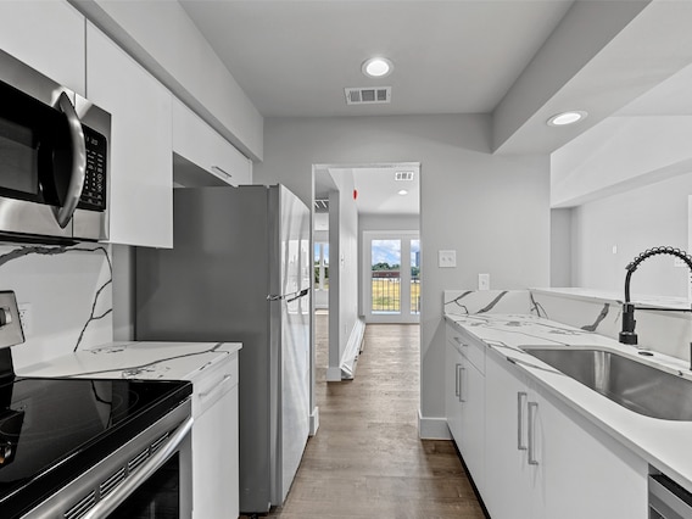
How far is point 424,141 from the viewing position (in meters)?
2.92

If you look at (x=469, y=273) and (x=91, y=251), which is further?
(x=469, y=273)

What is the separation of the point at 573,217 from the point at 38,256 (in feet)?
25.1

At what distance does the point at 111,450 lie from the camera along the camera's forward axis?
867 millimetres

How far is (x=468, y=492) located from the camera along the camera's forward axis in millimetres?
2185

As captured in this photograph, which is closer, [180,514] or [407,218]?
[180,514]

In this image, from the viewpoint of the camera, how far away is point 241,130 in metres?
2.50

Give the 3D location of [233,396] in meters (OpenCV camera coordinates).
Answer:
(-0.50, 0.60, 1.74)

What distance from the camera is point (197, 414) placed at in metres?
1.39

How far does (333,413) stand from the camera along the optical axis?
3.34 meters

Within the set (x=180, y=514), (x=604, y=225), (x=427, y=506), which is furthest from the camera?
(x=604, y=225)

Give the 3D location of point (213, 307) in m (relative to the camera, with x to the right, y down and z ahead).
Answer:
(-0.65, 0.24, 1.94)

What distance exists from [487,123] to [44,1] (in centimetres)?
261

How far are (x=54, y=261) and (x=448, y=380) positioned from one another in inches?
96.6

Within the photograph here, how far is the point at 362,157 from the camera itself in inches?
116

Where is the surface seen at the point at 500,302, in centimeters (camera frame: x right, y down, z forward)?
(113, 32, 286)

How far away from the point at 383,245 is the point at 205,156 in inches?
267

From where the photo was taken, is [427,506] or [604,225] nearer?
[427,506]

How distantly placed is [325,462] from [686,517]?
2146 mm

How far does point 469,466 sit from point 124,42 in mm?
2540

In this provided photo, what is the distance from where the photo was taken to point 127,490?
3.03 feet

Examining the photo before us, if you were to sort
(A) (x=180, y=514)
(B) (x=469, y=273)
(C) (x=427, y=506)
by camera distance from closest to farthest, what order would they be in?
(A) (x=180, y=514) → (C) (x=427, y=506) → (B) (x=469, y=273)

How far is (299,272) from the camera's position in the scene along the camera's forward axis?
237 centimetres
